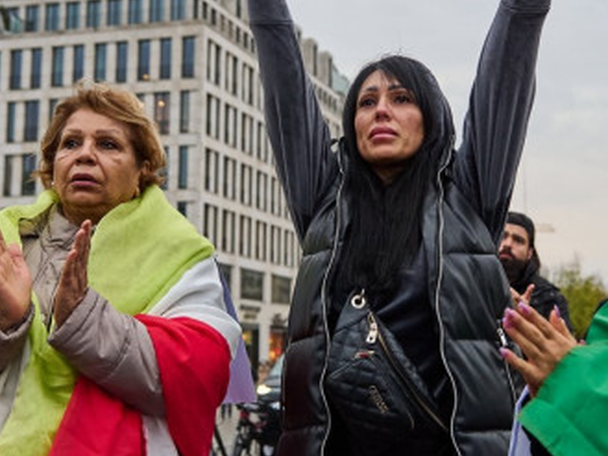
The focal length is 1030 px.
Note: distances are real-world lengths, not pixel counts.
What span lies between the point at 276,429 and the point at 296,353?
7.89 metres

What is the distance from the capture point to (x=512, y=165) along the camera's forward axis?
2.78 meters

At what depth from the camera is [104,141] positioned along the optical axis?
2977 mm

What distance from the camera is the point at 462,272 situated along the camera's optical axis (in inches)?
100

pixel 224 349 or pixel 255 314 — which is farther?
pixel 255 314

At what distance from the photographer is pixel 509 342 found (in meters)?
2.62

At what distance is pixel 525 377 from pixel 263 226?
235 ft

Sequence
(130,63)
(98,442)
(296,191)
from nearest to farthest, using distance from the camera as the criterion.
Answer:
1. (98,442)
2. (296,191)
3. (130,63)

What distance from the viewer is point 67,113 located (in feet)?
10.1

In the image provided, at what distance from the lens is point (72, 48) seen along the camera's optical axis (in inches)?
2668

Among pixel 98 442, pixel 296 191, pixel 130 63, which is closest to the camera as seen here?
pixel 98 442

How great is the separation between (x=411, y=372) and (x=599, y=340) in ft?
1.48

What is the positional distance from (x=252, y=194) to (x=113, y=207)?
69.0 m

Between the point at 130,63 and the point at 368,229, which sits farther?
the point at 130,63

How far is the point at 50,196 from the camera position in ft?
9.98

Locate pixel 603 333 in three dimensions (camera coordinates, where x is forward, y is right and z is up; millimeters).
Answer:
(2408, 711, -251)

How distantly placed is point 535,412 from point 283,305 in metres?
74.8

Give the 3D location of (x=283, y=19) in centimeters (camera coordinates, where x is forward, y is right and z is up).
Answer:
(300, -6, 61)

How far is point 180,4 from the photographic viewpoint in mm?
65972

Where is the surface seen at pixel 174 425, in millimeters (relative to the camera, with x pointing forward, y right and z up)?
(2625, -313, -485)

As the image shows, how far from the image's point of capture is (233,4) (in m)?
71.6

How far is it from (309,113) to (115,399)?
96cm

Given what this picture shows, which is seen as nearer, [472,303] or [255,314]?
[472,303]
